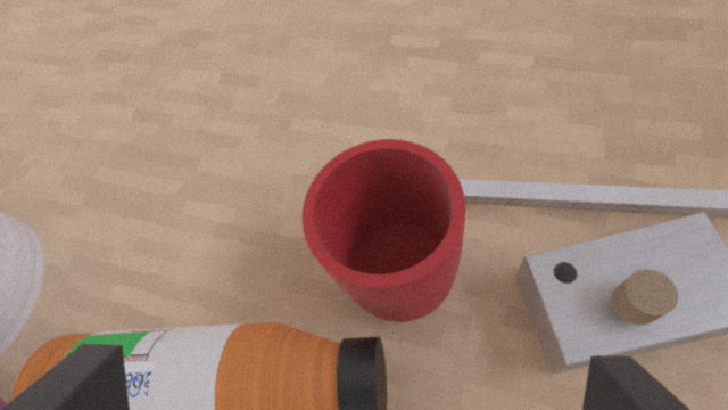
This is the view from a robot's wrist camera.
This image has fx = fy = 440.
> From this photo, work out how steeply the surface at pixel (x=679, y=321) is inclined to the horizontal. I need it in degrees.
0
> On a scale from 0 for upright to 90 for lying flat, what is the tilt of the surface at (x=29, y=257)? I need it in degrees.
0
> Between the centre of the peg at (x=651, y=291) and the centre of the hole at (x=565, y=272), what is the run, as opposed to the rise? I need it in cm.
2.4
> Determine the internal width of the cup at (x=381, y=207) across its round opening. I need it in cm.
4.6
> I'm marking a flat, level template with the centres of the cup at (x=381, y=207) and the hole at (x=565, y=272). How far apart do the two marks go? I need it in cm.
6.4
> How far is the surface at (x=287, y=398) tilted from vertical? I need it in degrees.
62
